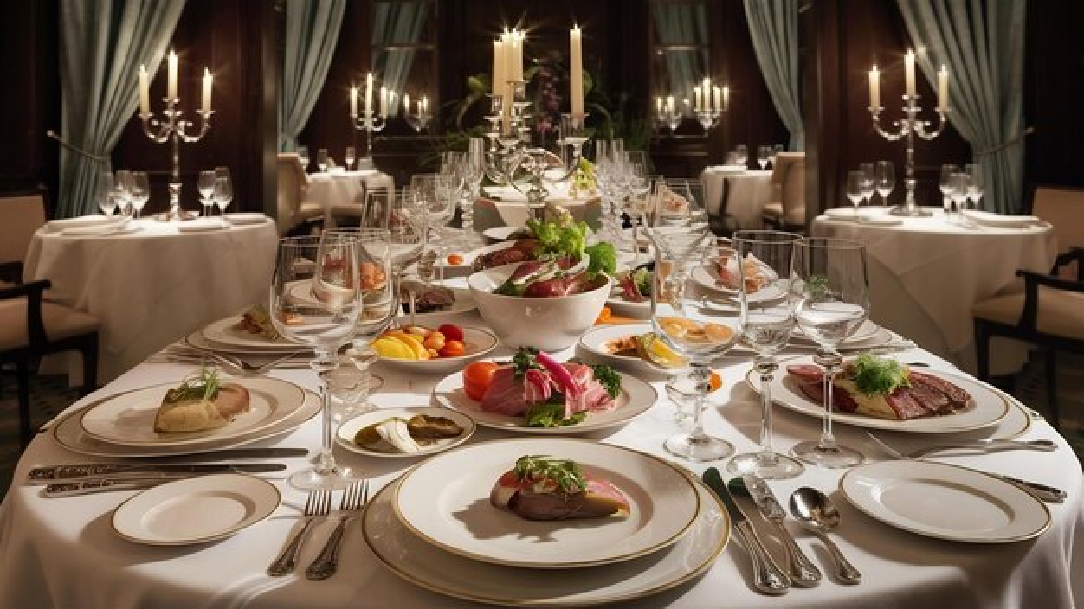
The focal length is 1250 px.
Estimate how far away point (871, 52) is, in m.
5.497
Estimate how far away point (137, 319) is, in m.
3.400
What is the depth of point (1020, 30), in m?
5.391
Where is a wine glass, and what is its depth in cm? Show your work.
Pixel: (317, 322)
Edges: (316, 237), (324, 488)
Apparent size = √((324 − 316)² + (488 − 237)²) = 251 px
Actual size ≈ 24.3 cm
Distance = focal length × actual size / apparent size = 1250 × 24.3 / 251 = 121.0 cm
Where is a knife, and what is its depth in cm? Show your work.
Pixel: (144, 471)
Edges: (26, 478), (283, 464)
Apparent size = √((283 − 26)² + (478 − 464)²) = 257 px
Actual size ≈ 24.3 cm
Distance = focal length × actual size / apparent size = 1250 × 24.3 / 257 = 118.2 cm
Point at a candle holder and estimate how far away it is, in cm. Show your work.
Pixel: (908, 137)
Edges: (909, 96), (909, 215)
Apparent size = 215 − 96 = 119 px
Actual size ≈ 39.4 cm
Distance = focal length × actual size / apparent size = 1250 × 39.4 / 119 = 413.9 cm
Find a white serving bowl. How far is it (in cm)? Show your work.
Pixel: (535, 312)
Edges: (475, 301), (593, 322)
Apparent size = √((593 − 475)² + (322 − 301)²) = 120 px
Actual size ≈ 15.0 cm
Distance = focal length × actual size / apparent size = 1250 × 15.0 / 120 = 156.2 cm
